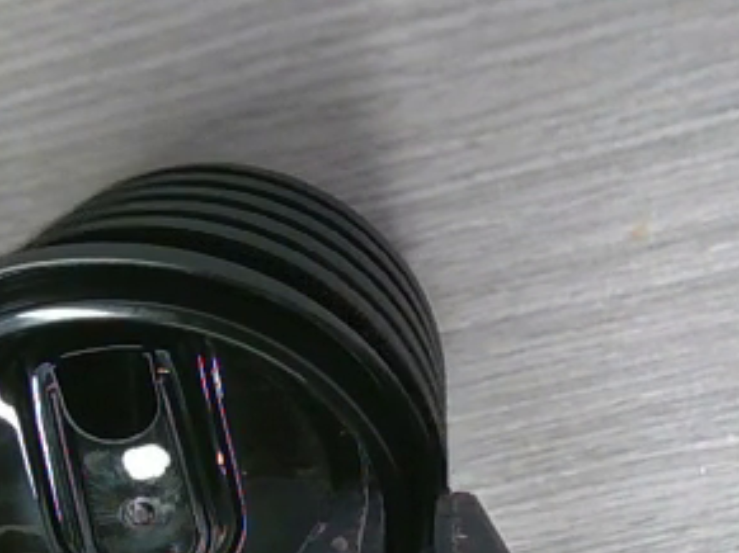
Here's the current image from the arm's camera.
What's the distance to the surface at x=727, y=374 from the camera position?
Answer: That's 8.5 in.
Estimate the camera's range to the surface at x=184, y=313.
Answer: About 4.9 in.
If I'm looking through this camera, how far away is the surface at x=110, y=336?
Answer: Its depth is about 5.4 in.
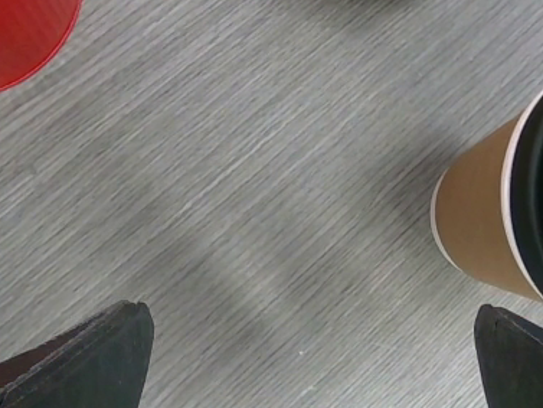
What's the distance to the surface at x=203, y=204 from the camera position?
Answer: That's 9.7 in.
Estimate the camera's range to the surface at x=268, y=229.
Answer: About 9.8 in.
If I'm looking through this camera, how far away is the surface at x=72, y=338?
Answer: Its depth is about 4.6 in.
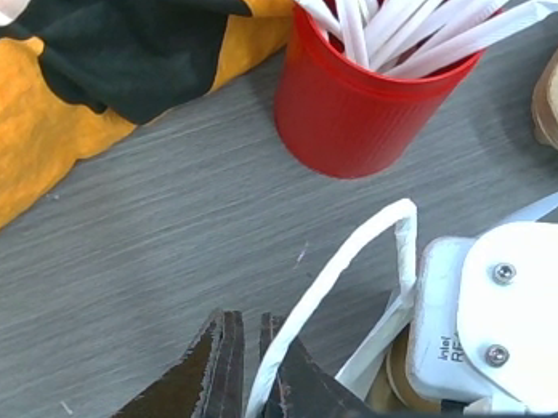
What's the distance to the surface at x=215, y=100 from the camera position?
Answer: That's 18.4 in.
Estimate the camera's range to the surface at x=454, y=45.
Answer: About 13.2 in.
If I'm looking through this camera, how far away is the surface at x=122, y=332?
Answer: Its depth is about 16.5 in.
